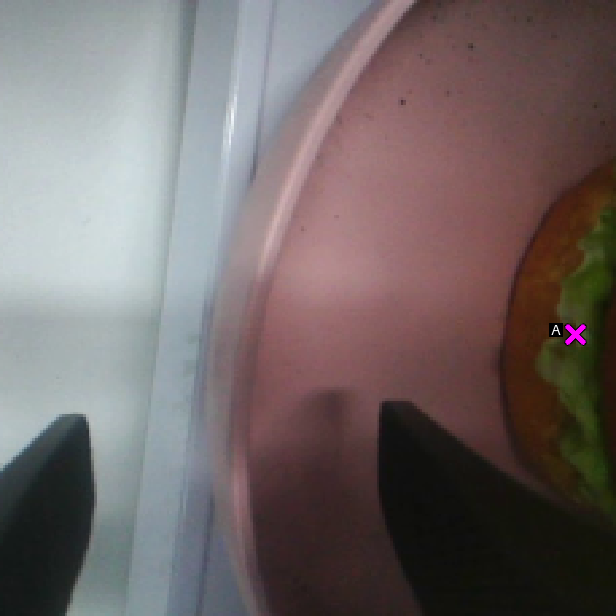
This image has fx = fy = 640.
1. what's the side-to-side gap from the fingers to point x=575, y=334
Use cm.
right by 7.2
